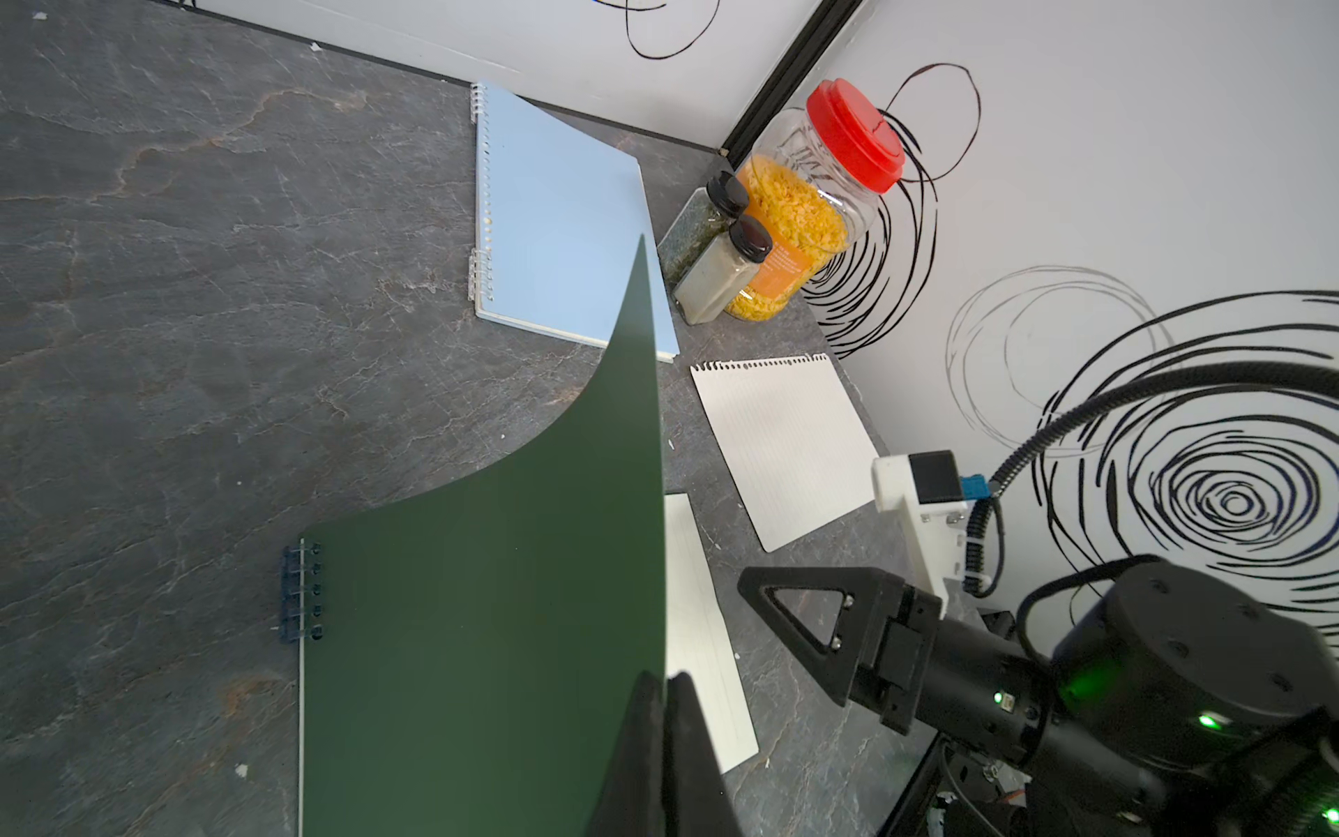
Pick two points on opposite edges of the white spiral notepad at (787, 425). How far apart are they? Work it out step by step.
Real size: about 18.0 cm
Opposite edges: (760, 360), (828, 522)
Apparent size = sqrt((828 - 760)^2 + (522 - 360)^2) = 176 px
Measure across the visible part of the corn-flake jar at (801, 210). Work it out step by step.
Real size: about 12.7 cm
Opposite edges: (750, 154), (840, 252)
Apparent size = sqrt((840 - 750)^2 + (252 - 154)^2) = 133 px
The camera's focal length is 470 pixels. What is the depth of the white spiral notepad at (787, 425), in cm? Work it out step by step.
Depth = focal length * real size / apparent size = 470 * 18.0 / 176 = 48.1 cm
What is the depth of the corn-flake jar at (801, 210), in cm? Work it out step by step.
Depth = focal length * real size / apparent size = 470 * 12.7 / 133 = 44.9 cm
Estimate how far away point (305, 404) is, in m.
0.27
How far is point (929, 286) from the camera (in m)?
0.60
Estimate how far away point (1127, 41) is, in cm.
44.2
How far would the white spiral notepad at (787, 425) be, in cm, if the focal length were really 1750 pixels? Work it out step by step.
Depth = focal length * real size / apparent size = 1750 * 18.0 / 176 = 179.0 cm
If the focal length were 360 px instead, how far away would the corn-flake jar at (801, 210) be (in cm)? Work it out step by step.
Depth = focal length * real size / apparent size = 360 * 12.7 / 133 = 34.4 cm
